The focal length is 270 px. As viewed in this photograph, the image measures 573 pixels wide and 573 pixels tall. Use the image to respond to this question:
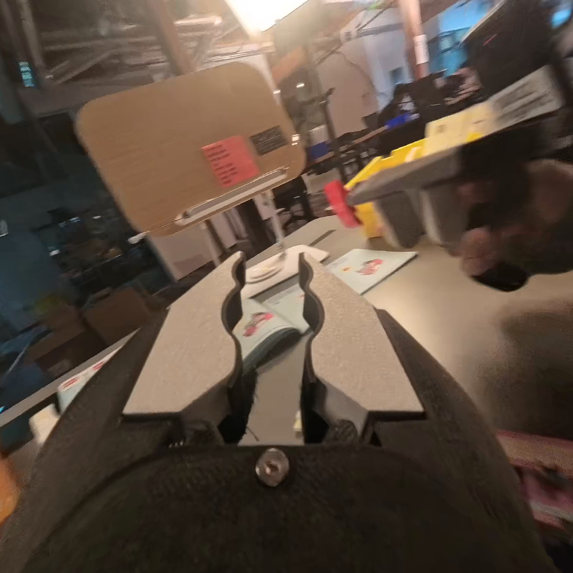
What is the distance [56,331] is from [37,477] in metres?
3.109

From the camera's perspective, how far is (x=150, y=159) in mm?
424

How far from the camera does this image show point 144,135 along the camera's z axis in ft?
1.389

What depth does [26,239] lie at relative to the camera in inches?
145.74

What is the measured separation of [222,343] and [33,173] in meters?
5.160

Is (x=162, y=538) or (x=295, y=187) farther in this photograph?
(x=295, y=187)

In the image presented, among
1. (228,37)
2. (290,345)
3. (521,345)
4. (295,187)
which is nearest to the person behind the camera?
(521,345)

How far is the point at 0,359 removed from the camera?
3.024 metres

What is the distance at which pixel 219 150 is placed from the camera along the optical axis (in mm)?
466

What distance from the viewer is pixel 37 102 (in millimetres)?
2647

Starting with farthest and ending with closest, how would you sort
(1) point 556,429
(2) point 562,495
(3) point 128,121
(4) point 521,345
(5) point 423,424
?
(3) point 128,121 → (4) point 521,345 → (1) point 556,429 → (2) point 562,495 → (5) point 423,424

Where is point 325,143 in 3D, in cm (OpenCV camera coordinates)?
(32.3, -121.0, 227.5)

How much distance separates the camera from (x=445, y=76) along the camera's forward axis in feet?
13.450

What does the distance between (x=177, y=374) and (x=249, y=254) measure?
3.587m

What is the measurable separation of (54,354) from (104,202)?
242.3cm

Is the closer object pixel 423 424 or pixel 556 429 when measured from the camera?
pixel 423 424

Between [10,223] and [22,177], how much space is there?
0.669 m

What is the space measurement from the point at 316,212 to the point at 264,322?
13.165 feet

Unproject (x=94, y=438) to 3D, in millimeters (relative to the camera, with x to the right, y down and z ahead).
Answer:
(-41, 32, 57)

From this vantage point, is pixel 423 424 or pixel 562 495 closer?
pixel 423 424

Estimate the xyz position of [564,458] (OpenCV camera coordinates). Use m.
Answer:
(0.113, 0.070, 0.117)

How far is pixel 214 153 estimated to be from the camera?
462 mm

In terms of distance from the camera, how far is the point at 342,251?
1.616 feet
